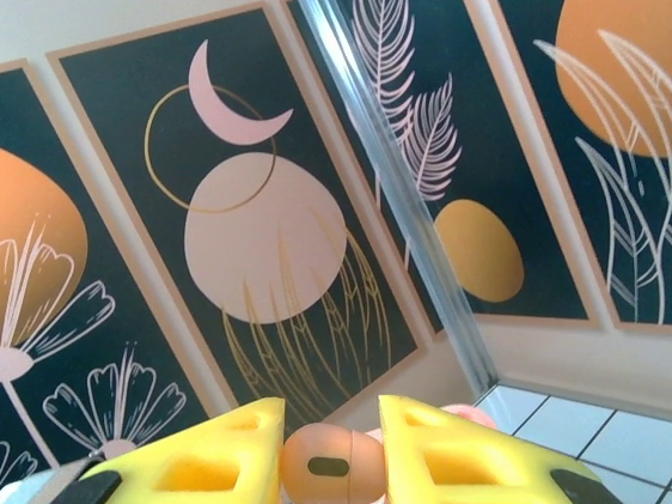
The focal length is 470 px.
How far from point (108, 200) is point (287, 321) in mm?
300

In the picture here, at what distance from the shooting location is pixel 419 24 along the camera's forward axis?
646 millimetres

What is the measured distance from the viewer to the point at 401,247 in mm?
819

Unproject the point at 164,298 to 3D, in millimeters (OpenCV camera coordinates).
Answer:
(-230, 62, 627)

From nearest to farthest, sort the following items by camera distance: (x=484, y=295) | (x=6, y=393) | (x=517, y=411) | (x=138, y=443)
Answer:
(x=6, y=393) < (x=138, y=443) < (x=517, y=411) < (x=484, y=295)

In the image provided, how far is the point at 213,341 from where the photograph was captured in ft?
2.146

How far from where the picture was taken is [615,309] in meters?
0.608

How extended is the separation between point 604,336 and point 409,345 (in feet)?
0.967

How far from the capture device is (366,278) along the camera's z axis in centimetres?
78.1

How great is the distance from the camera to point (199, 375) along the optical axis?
0.641 meters

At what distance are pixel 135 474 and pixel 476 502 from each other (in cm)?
4.5

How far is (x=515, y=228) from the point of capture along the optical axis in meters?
0.676

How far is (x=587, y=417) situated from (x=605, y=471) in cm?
10.2

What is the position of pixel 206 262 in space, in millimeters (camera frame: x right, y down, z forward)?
(-182, 15, 657)

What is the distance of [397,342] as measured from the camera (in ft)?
2.626

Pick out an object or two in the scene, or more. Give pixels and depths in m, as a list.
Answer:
- peach-pink earbud (327, 468): 0.085 m

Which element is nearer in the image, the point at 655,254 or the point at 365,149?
the point at 655,254
